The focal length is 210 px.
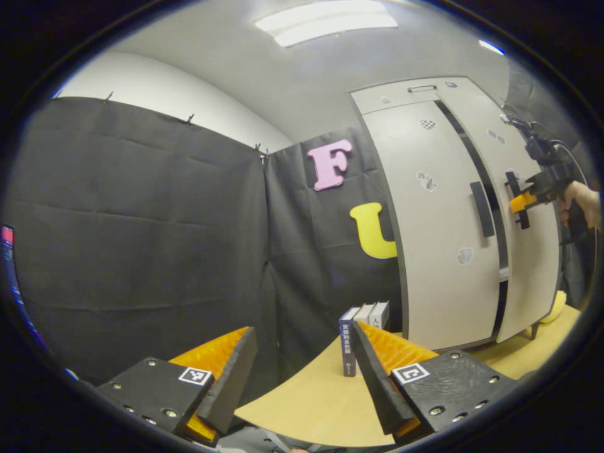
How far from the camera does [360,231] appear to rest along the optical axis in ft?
3.85

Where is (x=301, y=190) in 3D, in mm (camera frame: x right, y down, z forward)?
(-2, -288, 1385)

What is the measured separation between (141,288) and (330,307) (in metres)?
1.10

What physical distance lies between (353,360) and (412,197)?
67.6 centimetres

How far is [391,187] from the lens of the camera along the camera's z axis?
0.53m

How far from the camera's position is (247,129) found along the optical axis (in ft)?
6.92

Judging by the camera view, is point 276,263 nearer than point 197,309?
No

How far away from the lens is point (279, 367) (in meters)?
1.14

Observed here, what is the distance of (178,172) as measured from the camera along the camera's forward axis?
33.25 inches

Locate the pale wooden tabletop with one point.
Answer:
[308, 403]

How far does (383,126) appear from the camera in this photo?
548 millimetres

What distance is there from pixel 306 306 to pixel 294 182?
38.83 inches

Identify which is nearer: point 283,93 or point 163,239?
point 163,239

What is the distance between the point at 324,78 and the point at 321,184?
1.78m

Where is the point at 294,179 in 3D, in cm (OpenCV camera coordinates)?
(-5.2, -38.7, 142.3)

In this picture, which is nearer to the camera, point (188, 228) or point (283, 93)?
point (188, 228)

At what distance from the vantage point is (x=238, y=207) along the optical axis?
1218 millimetres

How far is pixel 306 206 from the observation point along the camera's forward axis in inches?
53.28
